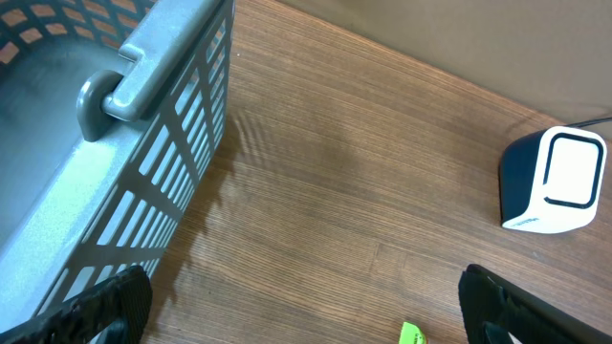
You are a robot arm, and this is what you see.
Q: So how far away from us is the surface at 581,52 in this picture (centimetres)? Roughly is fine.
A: The camera is 37 centimetres from the surface at 581,52.
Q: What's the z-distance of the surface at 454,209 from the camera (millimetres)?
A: Estimated at 408 millimetres.
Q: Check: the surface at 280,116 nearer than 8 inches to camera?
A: no
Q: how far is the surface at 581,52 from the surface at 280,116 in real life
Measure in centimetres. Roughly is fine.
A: They're about 38 centimetres apart.
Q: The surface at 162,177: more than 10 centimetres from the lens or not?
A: yes
